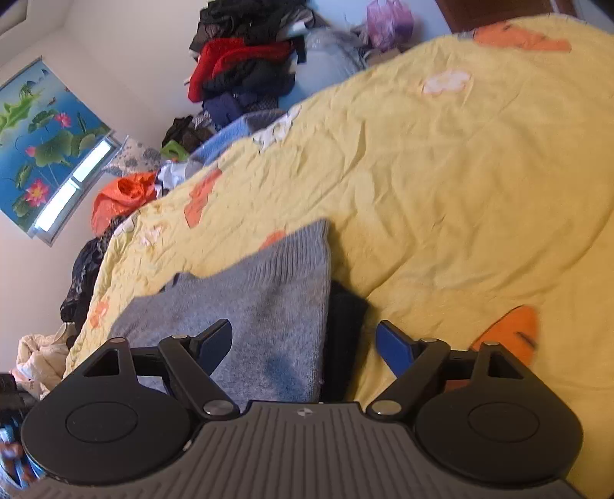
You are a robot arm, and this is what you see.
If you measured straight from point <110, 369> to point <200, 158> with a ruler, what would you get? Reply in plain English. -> Somewhere around 32.9 inches.
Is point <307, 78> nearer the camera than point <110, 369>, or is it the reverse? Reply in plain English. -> Going with point <110, 369>.
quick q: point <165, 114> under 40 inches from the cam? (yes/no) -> No.
